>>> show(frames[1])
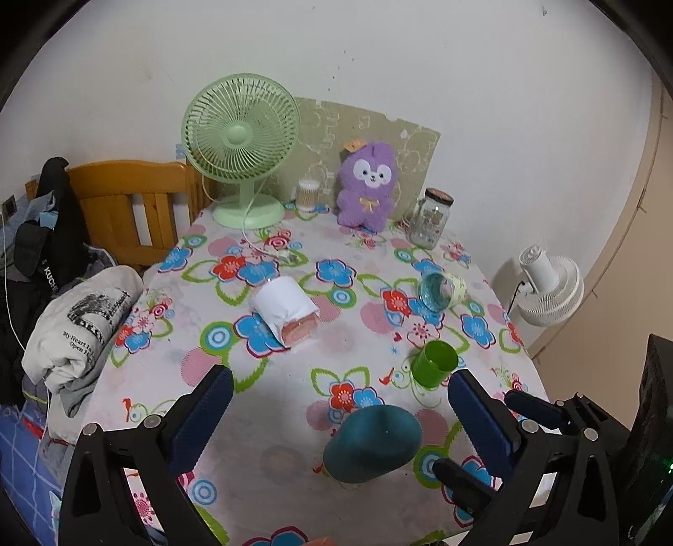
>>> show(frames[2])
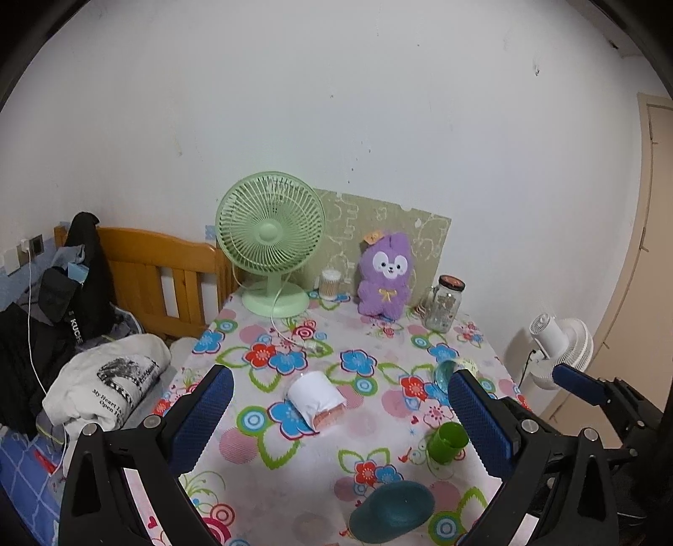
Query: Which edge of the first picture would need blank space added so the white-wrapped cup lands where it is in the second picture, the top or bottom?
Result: top
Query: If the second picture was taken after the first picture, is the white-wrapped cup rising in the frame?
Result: no
